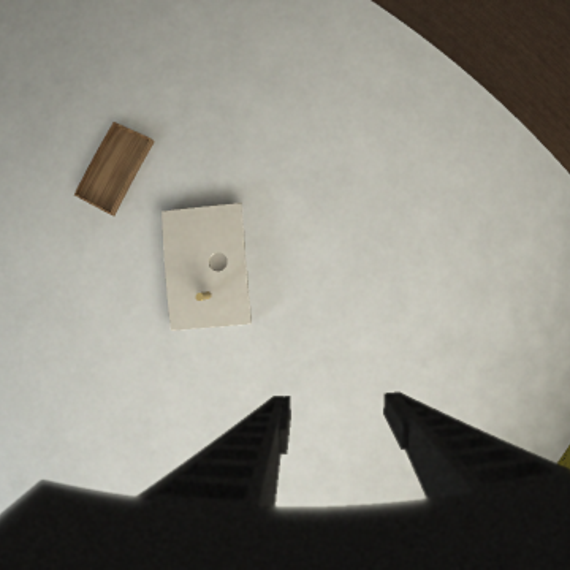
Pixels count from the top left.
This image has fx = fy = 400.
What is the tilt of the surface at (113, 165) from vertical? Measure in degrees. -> 90
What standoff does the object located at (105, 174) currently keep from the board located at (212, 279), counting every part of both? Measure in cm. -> 5.5
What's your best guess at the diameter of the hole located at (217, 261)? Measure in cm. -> 1.9
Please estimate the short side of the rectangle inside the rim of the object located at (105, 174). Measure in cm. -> 5.2
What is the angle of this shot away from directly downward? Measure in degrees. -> 1
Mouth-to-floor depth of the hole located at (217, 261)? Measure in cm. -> 0.7
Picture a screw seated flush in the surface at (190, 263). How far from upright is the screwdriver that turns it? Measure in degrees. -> 0
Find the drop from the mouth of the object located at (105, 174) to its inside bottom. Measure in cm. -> 0.8
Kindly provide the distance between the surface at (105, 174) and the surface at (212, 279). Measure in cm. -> 17.8
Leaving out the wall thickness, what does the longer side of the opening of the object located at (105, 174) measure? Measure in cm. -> 8.9
